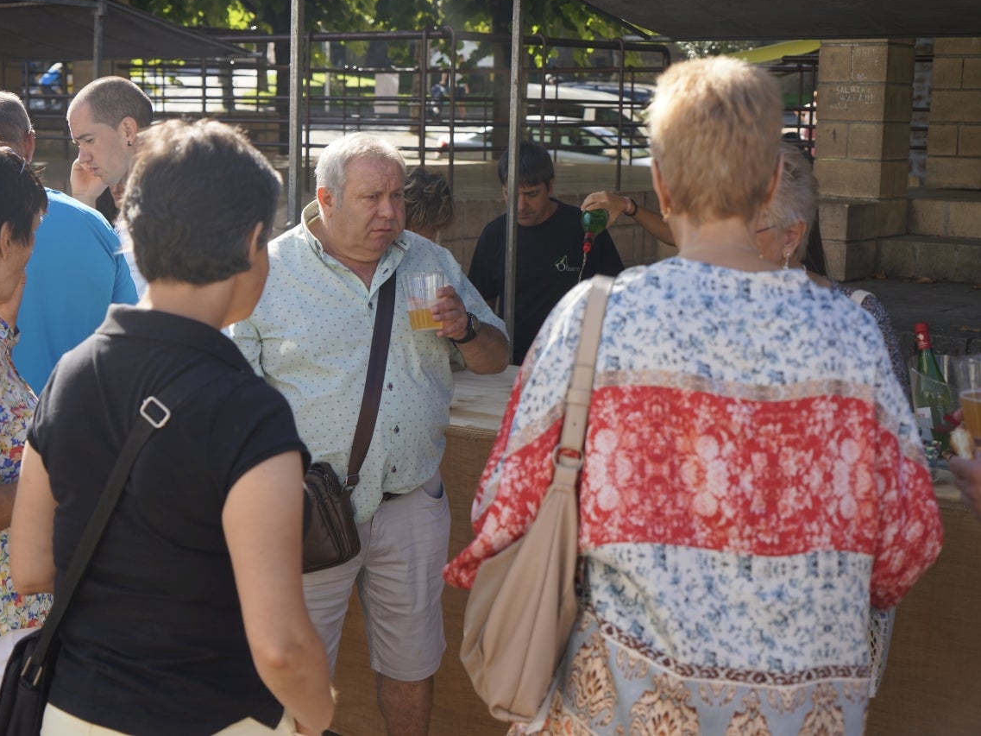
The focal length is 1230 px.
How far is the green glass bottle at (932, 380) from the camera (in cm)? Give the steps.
Opposite edges: (915, 325), (945, 449)
Real size ≈ 29.5 cm
Size in pixels = √((945 - 915)² + (449 - 325)²) = 128 px
Depth = focal length × real size / size in pixels = 1230 × 29.5 / 128 = 283.5 cm
